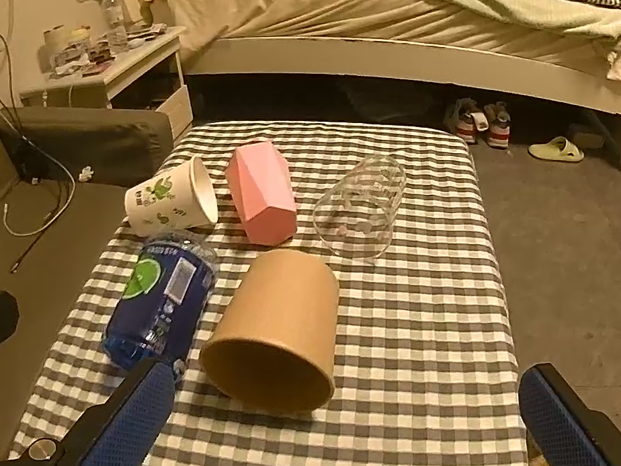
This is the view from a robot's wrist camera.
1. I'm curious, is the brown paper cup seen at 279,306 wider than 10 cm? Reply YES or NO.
NO
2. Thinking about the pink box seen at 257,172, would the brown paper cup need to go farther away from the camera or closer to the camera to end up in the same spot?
farther
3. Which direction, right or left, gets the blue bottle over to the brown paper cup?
right
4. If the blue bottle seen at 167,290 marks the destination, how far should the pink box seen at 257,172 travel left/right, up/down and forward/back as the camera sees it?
left 4.1 cm, down 10.0 cm, back 10.9 cm
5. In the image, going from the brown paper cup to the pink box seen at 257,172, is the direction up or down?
up
